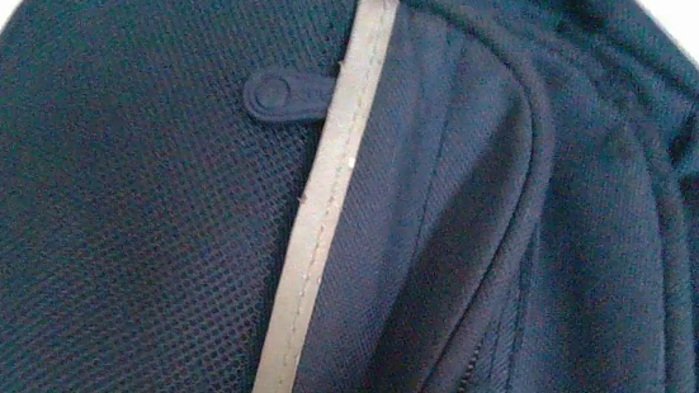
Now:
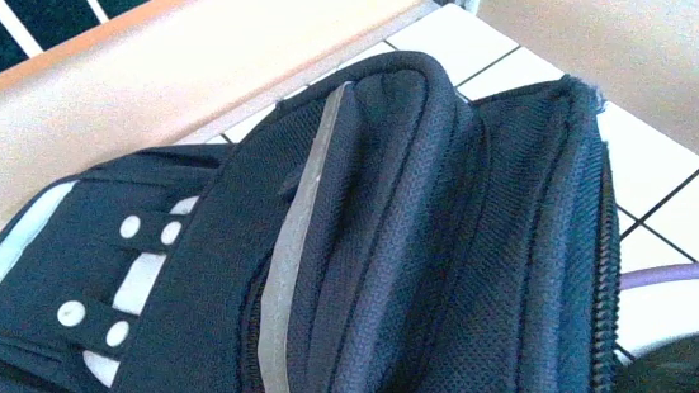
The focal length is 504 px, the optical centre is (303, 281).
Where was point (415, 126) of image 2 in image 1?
moved
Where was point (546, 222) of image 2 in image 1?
moved
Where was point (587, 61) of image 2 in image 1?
out of view
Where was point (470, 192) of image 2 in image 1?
moved
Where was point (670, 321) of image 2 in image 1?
out of view
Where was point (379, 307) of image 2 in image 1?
moved
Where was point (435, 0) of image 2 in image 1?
out of view
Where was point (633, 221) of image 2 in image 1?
out of view
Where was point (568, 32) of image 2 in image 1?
out of view
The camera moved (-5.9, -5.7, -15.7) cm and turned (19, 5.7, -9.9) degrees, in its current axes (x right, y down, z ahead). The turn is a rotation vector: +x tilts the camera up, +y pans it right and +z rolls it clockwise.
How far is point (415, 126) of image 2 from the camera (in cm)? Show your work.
Same point in image 1: it moved, so can't triangulate
Depth by eye ≈ 8.7 cm
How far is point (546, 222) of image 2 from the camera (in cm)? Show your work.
Same point in image 1: it moved, so can't triangulate
Depth by eye ≈ 8.2 cm
